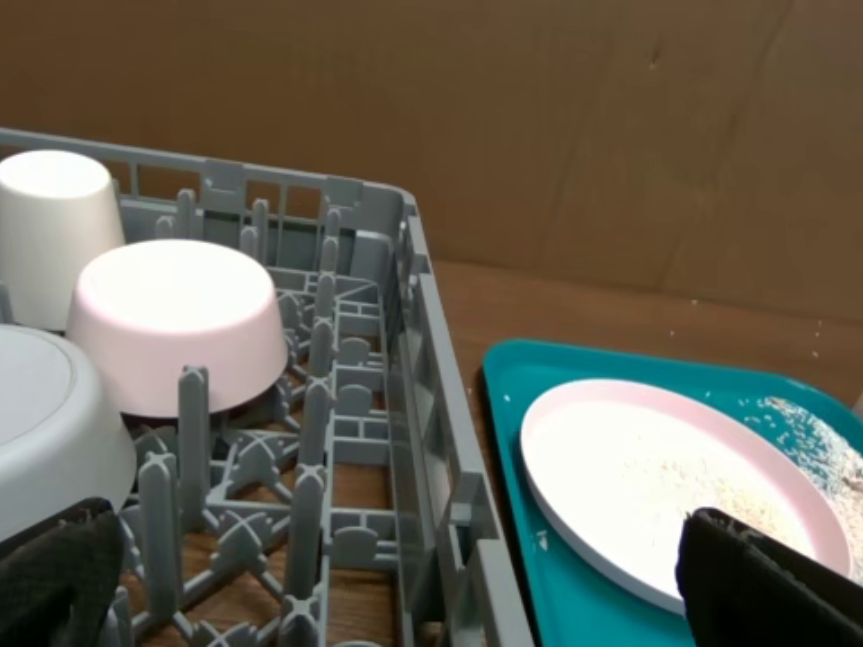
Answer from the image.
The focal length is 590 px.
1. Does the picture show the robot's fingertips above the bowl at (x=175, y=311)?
No
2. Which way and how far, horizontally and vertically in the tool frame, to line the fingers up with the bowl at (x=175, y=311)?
4.3 inches left; 1.8 inches down
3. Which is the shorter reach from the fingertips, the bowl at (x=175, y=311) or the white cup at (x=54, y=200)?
The bowl
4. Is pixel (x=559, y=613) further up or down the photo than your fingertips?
Down
